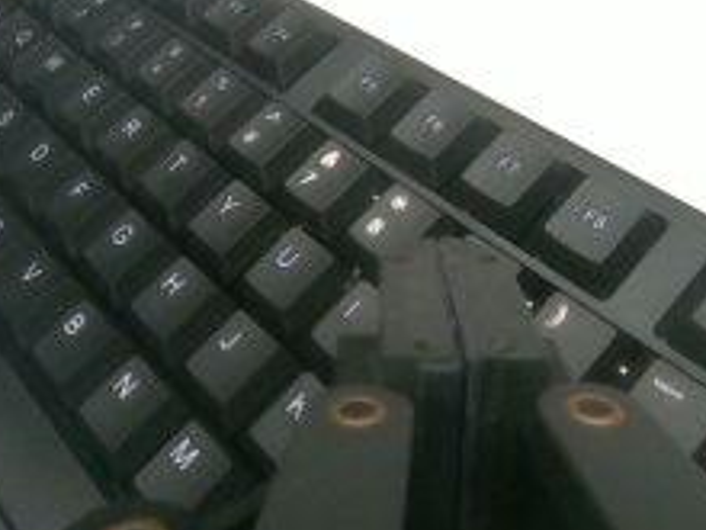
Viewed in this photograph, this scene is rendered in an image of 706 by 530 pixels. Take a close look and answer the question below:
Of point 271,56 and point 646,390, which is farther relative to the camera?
point 271,56

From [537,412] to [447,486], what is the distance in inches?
0.64

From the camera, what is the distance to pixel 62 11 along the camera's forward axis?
0.626ft

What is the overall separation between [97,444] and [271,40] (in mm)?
95

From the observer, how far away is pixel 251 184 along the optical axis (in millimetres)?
148

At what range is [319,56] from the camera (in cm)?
16.2

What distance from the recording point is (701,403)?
101 mm

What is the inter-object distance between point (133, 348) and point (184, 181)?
0.036 meters

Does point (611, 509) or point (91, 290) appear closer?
point (611, 509)

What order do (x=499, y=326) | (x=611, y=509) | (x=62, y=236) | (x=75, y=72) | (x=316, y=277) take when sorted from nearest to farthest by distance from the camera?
(x=611, y=509)
(x=499, y=326)
(x=316, y=277)
(x=62, y=236)
(x=75, y=72)

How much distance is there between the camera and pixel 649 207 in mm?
120

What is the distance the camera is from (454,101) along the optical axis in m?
0.139

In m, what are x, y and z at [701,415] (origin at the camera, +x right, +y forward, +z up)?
(0.051, 0.100, -0.022)

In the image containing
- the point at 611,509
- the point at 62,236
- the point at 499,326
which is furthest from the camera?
the point at 62,236

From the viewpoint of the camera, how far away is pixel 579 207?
4.76 inches

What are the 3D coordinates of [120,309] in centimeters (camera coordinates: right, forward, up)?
(-4.5, 13.8, -0.9)

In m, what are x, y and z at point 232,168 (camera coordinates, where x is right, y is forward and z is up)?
(-0.026, 0.152, 0.021)

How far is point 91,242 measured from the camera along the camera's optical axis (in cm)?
14.6

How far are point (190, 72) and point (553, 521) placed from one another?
0.434 feet

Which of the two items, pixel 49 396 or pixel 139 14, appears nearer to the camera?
pixel 49 396

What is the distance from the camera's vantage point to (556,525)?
0.218ft

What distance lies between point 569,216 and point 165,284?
7.6 cm

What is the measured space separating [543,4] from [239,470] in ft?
0.452
